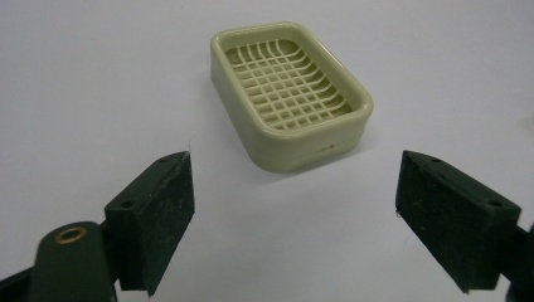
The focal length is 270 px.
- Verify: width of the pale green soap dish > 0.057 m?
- Yes
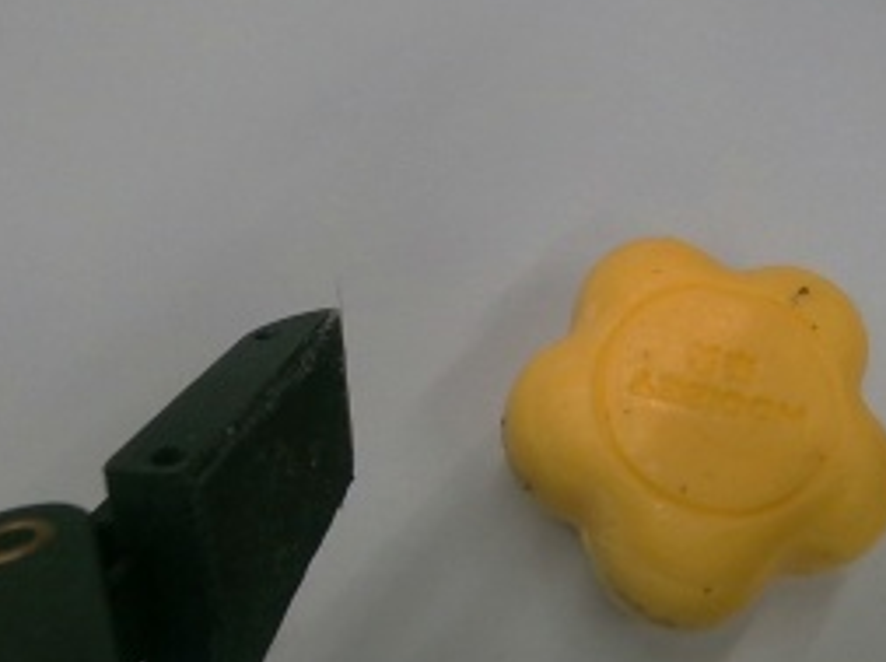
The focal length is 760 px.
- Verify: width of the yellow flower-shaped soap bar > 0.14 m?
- No
